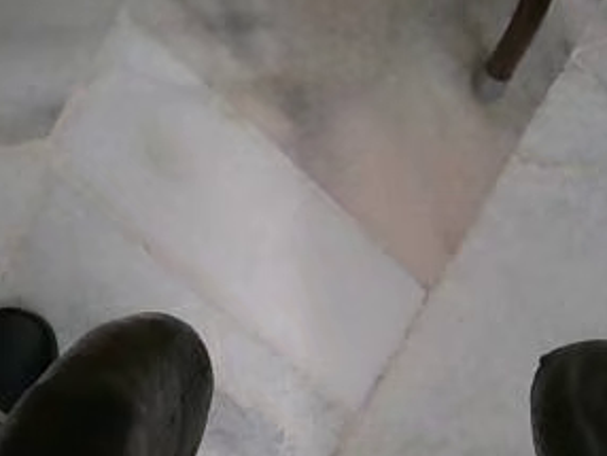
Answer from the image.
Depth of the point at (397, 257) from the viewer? 25.9 inches
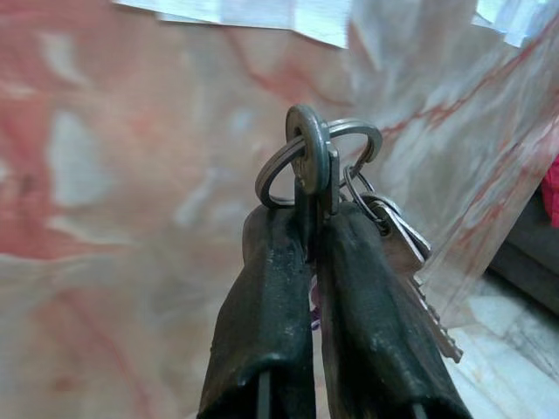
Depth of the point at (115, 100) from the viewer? 5.0 inches
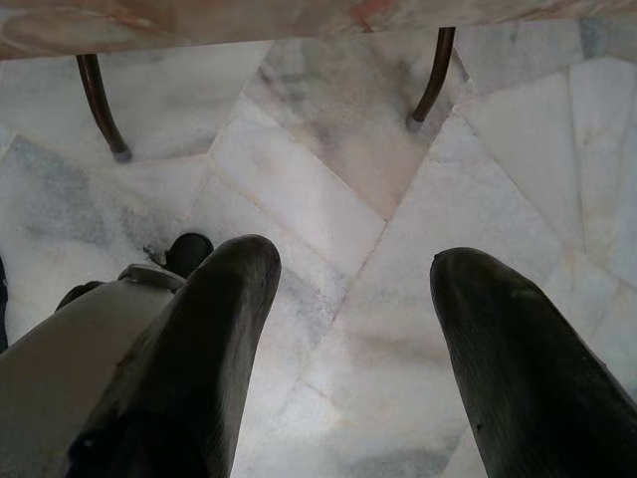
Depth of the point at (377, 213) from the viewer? 25.8 inches
